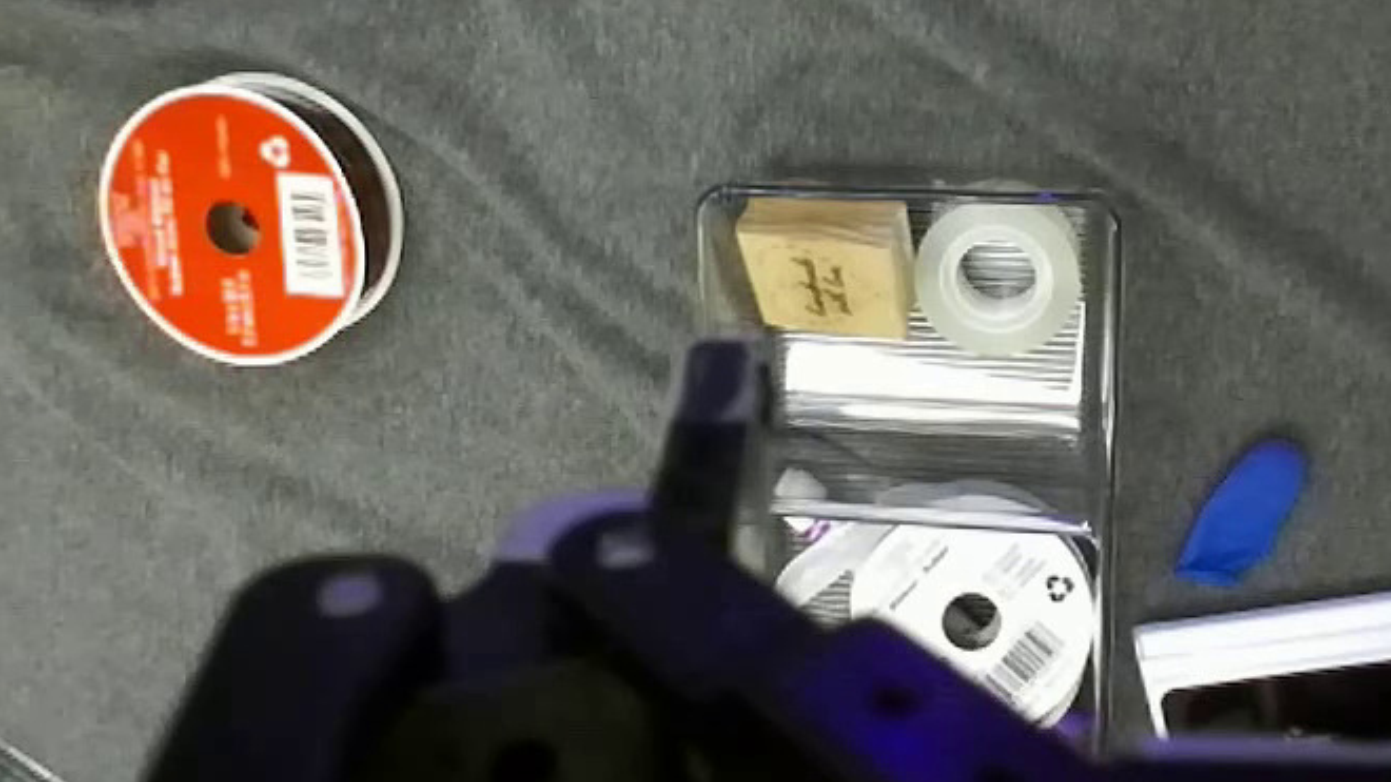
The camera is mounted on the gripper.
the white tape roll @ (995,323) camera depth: 51.1 cm
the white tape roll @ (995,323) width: 5.3 cm
